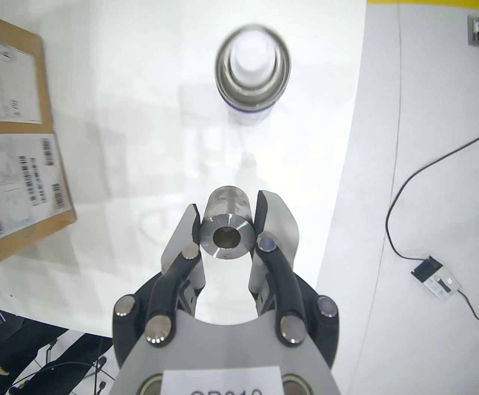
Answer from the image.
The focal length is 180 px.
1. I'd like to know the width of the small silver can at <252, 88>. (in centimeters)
Just about 4.2 centimeters.
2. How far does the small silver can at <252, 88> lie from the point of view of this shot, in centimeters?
The small silver can at <252, 88> sits about 9.9 centimeters away.
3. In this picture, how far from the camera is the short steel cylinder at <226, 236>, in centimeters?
The short steel cylinder at <226, 236> sits about 11.2 centimeters away.
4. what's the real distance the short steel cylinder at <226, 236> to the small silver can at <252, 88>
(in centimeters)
Estimated: 8.8 centimeters.
